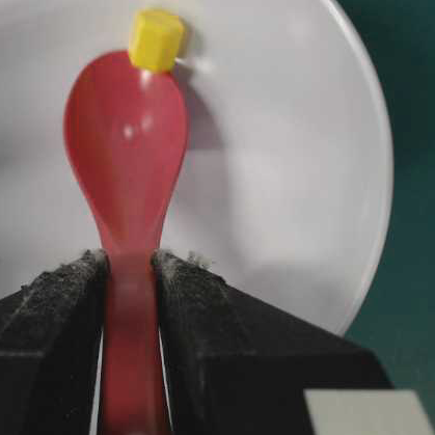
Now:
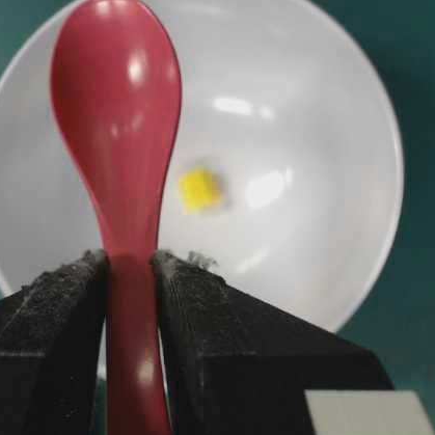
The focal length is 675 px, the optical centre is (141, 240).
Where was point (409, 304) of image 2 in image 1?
[396, 333]
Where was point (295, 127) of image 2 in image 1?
[250, 121]
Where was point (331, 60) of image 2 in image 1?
[292, 37]
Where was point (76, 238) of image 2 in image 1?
out of view
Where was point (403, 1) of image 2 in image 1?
out of view
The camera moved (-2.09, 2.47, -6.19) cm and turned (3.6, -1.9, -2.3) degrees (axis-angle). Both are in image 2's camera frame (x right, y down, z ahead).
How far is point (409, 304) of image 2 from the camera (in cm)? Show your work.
Match in image 1: (396, 333)
Lens distortion: small
Without the rotation = (396, 333) rotated by (-3.6, 1.9, 2.3) degrees = (420, 389)
Shift in y = 389 − 304 = 85 px
Pixels from centre = 389 − 240 = 149 px
Depth = (focal length × move down − pixels from centre × move ahead) ÷ shift = (675 × 2.47 − 149 × (-6.19)) ÷ 85 = (1667.25 − (-922.31)) ÷ 85 = 2589.56 ÷ 85 = 30.5 cm
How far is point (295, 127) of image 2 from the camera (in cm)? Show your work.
Match in image 1: (250, 121)
Lens distortion: small
Without the rotation = (250, 121) rotated by (-3.6, 1.9, 2.3) degrees = (276, 169)
Shift in y = 169 − 127 = 42 px
Pixels from centre = 169 − 240 = -71 px
Depth = (focal length × move down − pixels from centre × move ahead) ÷ shift = (675 × 2.47 − (-71) × (-6.19)) ÷ 42 = (1667.25 − 439.49) ÷ 42 = 1227.76 ÷ 42 = 29.2 cm
